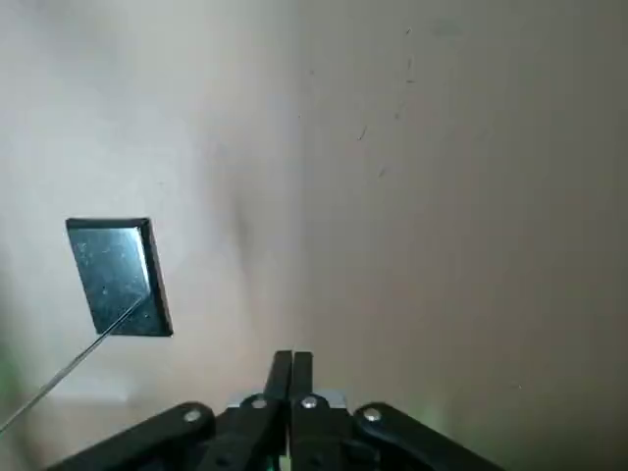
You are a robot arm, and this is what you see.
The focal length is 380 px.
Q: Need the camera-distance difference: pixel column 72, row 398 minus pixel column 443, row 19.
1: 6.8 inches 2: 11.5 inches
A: 2
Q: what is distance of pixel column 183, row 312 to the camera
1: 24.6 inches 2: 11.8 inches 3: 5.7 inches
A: 1
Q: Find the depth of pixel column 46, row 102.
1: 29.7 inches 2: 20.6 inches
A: 2
